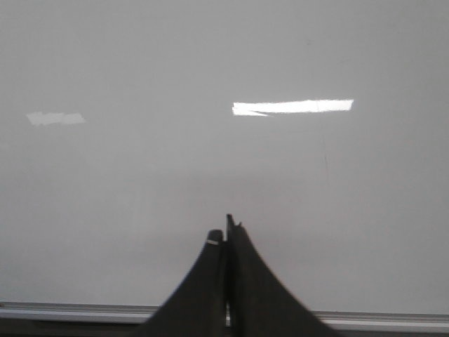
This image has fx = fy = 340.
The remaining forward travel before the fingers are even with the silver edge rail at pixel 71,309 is 203 millimetres.
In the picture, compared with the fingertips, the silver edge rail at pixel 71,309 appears lower.
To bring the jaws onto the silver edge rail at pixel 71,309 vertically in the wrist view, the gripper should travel 218 millimetres down.
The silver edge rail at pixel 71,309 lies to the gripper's left.
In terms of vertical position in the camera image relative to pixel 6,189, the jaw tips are further down.
